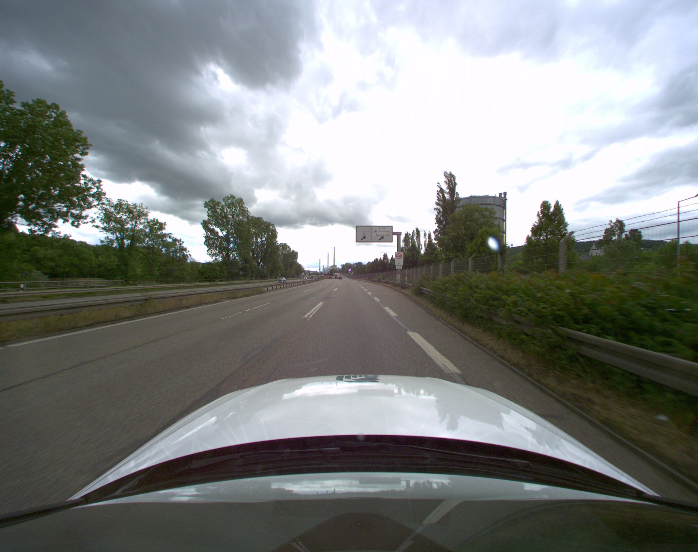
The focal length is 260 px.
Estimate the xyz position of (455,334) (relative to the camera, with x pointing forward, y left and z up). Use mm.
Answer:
(6517, -2677, -1447)

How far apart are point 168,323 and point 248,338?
183 inches

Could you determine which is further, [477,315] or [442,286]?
[442,286]

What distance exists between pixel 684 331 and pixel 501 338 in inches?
122

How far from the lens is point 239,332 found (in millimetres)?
7477

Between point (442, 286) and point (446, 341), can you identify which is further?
point (442, 286)

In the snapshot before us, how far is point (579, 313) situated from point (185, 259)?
62031 mm

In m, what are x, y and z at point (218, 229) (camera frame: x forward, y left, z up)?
(71.40, 35.11, 12.39)

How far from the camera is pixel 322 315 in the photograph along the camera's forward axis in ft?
34.1

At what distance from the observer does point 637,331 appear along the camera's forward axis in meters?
2.92

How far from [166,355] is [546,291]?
276 inches

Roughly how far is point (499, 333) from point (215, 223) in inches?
2935

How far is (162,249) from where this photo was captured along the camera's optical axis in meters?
45.0

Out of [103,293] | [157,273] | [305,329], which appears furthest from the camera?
[157,273]

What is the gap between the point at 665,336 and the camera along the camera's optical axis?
257cm

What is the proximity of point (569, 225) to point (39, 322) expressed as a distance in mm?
23120

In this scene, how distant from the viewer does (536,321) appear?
165 inches

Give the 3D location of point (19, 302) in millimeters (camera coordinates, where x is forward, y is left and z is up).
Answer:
(20073, 24482, -1901)

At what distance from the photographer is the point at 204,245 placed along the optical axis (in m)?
69.4

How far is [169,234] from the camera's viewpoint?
45938 mm

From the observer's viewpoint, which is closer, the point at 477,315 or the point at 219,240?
the point at 477,315

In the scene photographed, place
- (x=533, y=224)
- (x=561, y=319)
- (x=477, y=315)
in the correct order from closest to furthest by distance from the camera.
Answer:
(x=561, y=319) → (x=477, y=315) → (x=533, y=224)

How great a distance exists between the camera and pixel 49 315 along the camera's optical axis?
827 centimetres
